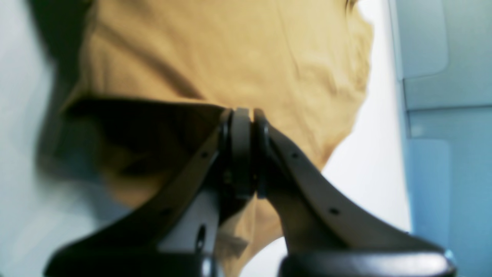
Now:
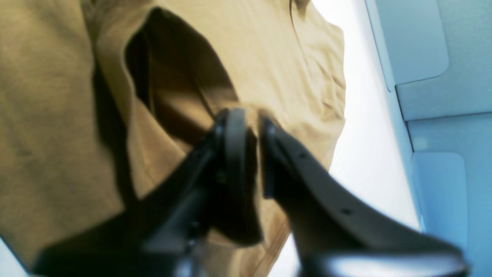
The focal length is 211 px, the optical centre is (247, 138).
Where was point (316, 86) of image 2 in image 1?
[354, 63]
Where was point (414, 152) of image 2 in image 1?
[411, 138]
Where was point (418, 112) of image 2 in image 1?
[418, 104]
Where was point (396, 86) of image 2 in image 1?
[403, 79]
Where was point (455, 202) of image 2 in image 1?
[439, 181]
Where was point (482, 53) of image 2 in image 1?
[475, 58]
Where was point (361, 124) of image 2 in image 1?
[377, 101]
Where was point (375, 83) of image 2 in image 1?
[389, 73]
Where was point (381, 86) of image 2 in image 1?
[393, 77]
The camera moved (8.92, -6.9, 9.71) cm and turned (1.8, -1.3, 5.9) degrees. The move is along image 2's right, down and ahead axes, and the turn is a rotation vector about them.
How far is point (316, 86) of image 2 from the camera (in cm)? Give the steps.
Match in image 1: (354, 63)
Lens distortion: small
With the camera's turn undone = (354, 63) rotated by (-1.8, 1.3, -5.9) degrees = (351, 59)
Shift in x = 351 - 316 = 35 px
Pixels from centre = 351 - 247 = 104 px
Depth = (focal length * move right - pixels from centre * move ahead) / shift = (211 * 8.92 - 104 * 9.71) / 35 = (1882.12 - 1009.84) / 35 = 872.28 / 35 = 24.9 cm
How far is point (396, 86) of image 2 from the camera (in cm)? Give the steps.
Match in image 1: (403, 79)
Lens distortion: small
With the camera's turn undone = (403, 79) rotated by (-1.8, 1.3, -5.9) degrees = (402, 69)
Shift in y = 69 - 86 = -17 px
Pixels from centre = 69 - 138 = -69 px
Depth = (focal length * move down - pixels from centre * move ahead) / shift = (211 * (-6.9) - (-69) * 9.71) / (-17) = (-1455.9 - (-669.99)) / (-17) = -785.91 / (-17) = 46.2 cm
